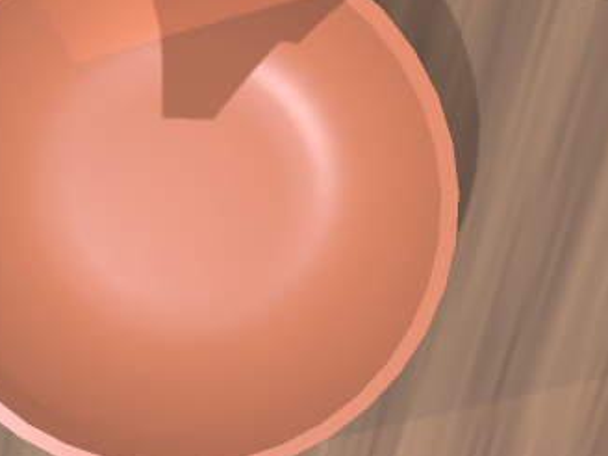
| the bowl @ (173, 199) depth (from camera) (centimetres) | 21.3 |
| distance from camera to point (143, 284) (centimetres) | 21.6 |
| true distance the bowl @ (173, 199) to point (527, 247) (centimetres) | 7.0 |
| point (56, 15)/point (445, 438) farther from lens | point (445, 438) |
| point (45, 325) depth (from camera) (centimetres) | 21.3 |
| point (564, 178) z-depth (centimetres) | 22.3 |
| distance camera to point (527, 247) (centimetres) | 22.5 |
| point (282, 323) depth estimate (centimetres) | 21.8 |
